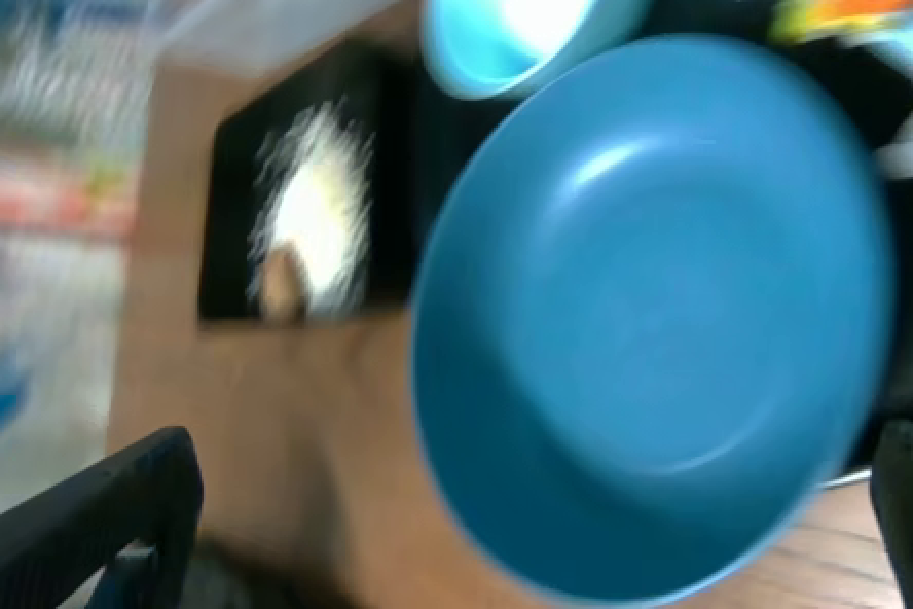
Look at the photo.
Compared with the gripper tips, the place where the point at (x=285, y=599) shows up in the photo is lower.
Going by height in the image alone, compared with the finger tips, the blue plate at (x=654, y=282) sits higher.
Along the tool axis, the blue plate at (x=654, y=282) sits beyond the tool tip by 17 cm.
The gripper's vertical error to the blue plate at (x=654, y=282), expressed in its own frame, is 6 cm down.
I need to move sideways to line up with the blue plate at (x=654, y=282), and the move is 5 cm right.
